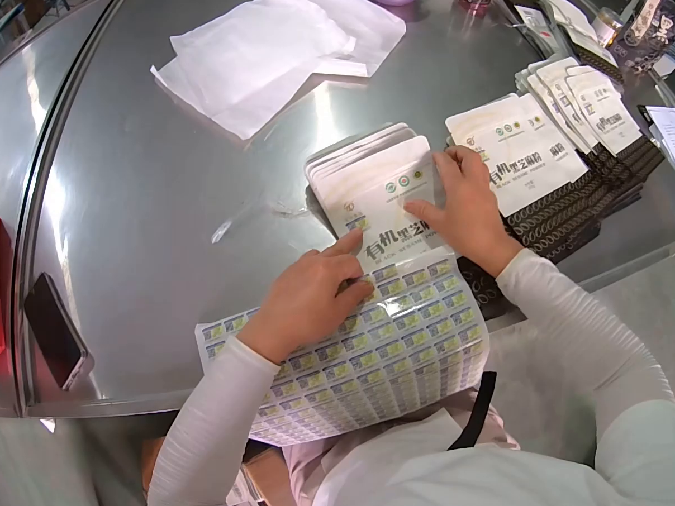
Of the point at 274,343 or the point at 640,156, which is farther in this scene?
the point at 640,156

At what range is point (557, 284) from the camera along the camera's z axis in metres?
0.280

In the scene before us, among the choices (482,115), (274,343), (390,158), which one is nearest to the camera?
(274,343)

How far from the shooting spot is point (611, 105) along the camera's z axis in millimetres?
440

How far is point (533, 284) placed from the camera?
28.6 cm

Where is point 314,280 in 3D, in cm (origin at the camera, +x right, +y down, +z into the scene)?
(-2.0, 2.4, 29.9)

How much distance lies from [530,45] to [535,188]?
41.3 cm

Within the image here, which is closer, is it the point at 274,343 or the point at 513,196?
the point at 274,343

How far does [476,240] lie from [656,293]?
1424 mm

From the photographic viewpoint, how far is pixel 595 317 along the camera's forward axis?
255 millimetres

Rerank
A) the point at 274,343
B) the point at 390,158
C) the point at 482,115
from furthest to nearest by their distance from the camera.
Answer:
1. the point at 482,115
2. the point at 390,158
3. the point at 274,343

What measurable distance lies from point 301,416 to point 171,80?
0.570 meters

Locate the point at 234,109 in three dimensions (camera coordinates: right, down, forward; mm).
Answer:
(-161, -208, 465)

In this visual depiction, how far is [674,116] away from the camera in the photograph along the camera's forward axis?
19.79 inches

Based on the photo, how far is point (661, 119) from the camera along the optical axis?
1.567 ft

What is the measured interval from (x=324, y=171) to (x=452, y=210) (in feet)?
0.479

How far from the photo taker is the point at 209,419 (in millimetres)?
242

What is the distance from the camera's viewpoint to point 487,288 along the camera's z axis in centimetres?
34.3

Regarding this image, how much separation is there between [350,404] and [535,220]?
316mm

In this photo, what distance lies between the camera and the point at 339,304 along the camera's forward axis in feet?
1.009

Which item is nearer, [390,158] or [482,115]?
[390,158]

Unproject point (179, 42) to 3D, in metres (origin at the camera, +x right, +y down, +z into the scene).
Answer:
(-0.343, -0.416, 0.554)

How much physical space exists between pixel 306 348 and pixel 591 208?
1.374 feet
